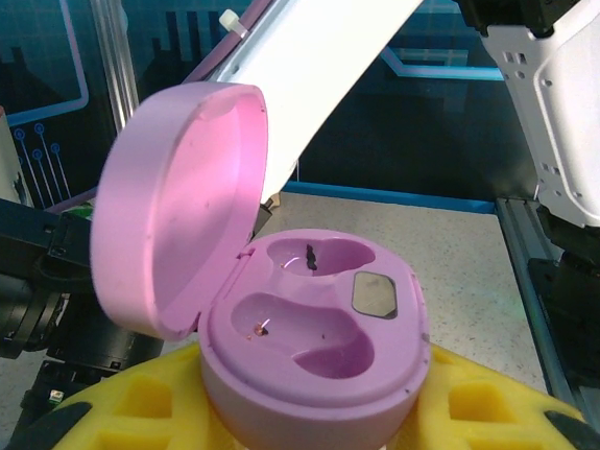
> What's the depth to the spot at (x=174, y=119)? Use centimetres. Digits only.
6.3
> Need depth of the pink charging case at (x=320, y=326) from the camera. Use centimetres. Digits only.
7.8
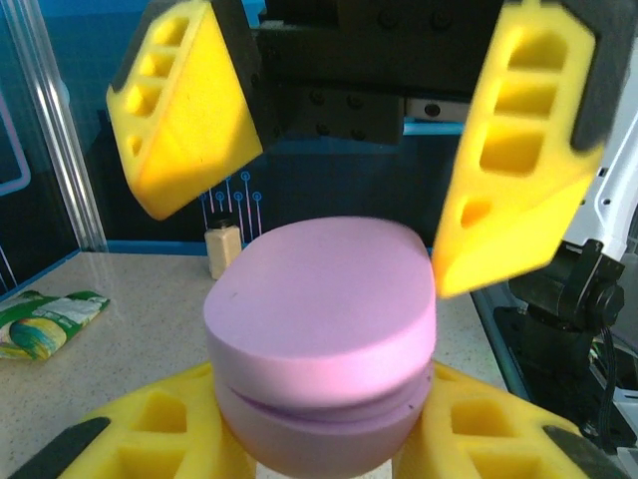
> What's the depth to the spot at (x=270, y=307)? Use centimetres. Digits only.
6.3
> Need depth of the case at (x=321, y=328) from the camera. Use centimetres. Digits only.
5.6
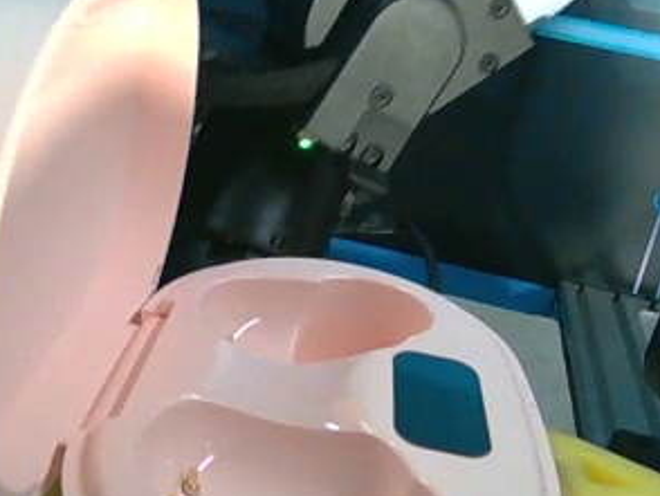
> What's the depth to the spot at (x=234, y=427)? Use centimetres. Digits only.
7.2
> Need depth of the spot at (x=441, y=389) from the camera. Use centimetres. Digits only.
8.0
